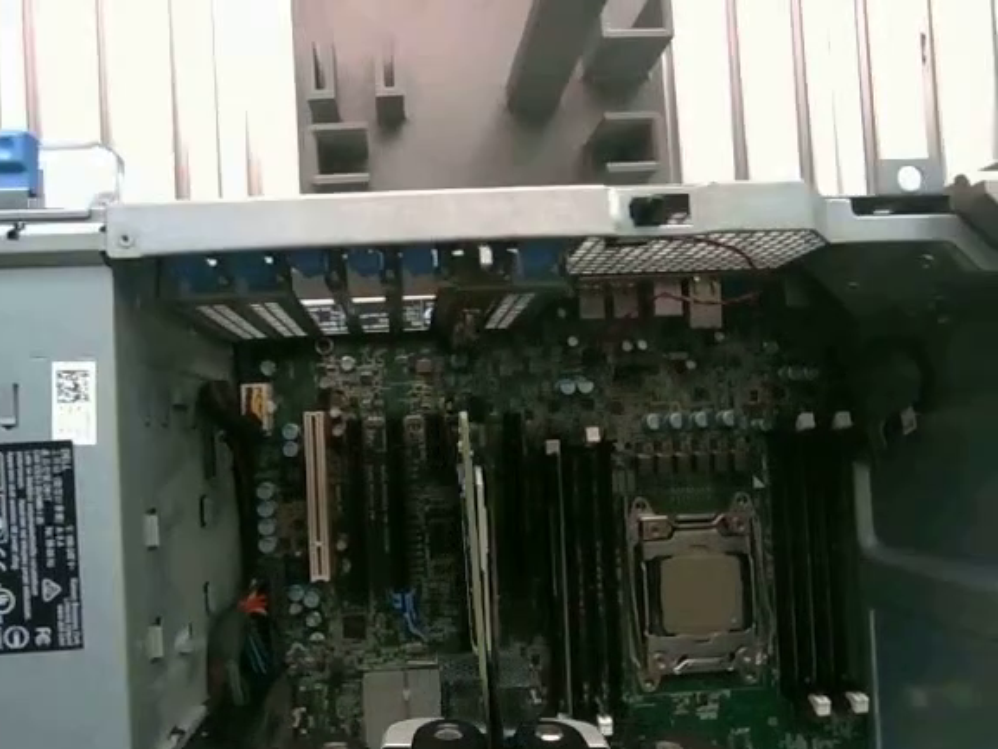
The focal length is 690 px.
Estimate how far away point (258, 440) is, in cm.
35.6
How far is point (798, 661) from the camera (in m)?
0.37
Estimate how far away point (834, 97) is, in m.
0.40
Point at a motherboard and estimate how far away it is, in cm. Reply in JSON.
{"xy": [661, 454], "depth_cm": 36.5}
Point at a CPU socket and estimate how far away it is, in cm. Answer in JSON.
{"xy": [699, 601], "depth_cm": 36.0}
